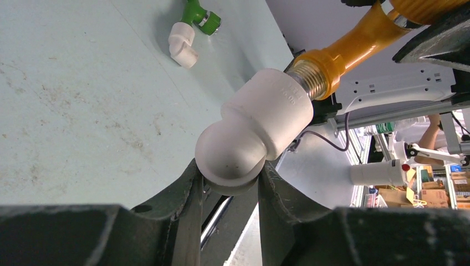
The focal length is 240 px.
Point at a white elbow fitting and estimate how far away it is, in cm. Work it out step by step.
Position in the image: (266, 113)
Opposite edges: (206, 179), (295, 81)
Span in pixels = √((295 − 206)² + (179 − 81)²) = 132 px
Real span ≈ 5.9 cm
Depth = focal length × real span / span in pixels = 240 × 5.9 / 132 = 10.7 cm
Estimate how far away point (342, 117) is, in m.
0.843
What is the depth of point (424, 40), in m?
0.104
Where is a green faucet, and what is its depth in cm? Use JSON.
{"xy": [196, 16], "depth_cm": 41.3}
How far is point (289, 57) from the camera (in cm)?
69.2
